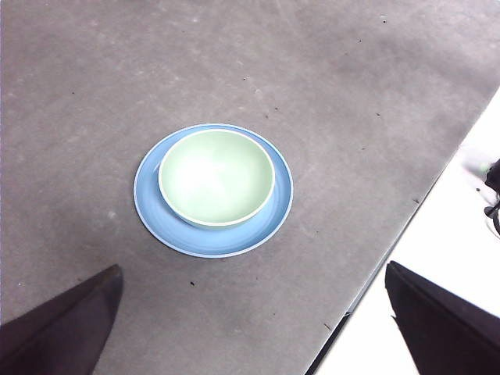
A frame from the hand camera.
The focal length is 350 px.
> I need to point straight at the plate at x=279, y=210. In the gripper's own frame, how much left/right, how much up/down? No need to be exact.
Shift 0.03 m right and 0.12 m down.
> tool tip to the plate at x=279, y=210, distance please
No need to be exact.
My estimate: 0.33 m.
